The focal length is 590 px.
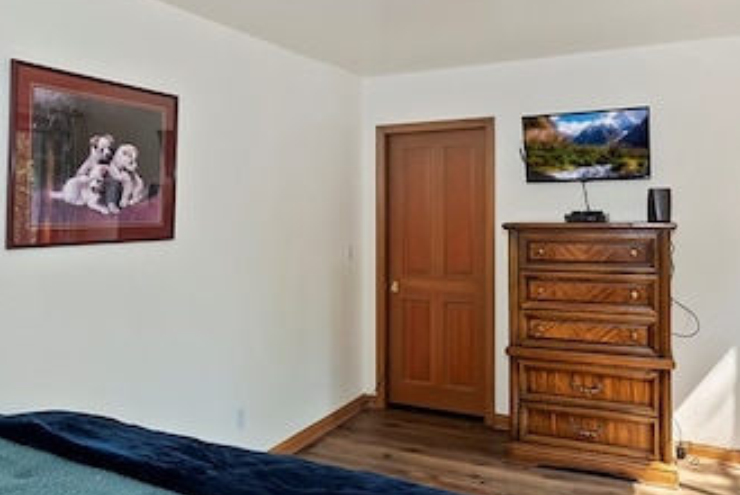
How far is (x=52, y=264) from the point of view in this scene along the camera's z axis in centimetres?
231

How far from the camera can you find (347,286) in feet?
14.1

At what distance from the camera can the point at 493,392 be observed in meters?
4.09

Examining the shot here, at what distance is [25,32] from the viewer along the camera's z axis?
2166 millimetres

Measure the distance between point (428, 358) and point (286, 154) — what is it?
186cm

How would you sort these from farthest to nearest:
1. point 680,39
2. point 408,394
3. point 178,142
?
point 408,394, point 680,39, point 178,142

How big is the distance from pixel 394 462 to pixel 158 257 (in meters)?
1.82

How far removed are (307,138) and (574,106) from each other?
1738 millimetres

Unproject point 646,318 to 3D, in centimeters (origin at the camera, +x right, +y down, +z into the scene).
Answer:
(150, 37, 321)

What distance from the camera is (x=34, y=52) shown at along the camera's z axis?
86.3 inches

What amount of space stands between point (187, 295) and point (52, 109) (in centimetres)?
107

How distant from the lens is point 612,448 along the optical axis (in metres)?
3.30

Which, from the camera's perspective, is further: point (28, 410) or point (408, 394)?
point (408, 394)

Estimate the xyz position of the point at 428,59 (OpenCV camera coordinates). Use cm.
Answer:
(39, -126, 383)

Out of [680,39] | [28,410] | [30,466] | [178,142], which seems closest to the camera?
[30,466]

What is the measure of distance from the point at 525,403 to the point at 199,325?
1.90 m

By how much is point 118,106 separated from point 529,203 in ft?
8.46

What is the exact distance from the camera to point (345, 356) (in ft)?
14.1

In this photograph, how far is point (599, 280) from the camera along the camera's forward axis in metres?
3.30

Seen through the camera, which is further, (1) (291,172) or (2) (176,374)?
(1) (291,172)

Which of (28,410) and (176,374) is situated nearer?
(28,410)

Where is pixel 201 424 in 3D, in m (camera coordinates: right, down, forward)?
(-0.84, 0.87, 3.01)

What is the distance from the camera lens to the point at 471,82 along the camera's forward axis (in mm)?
4041
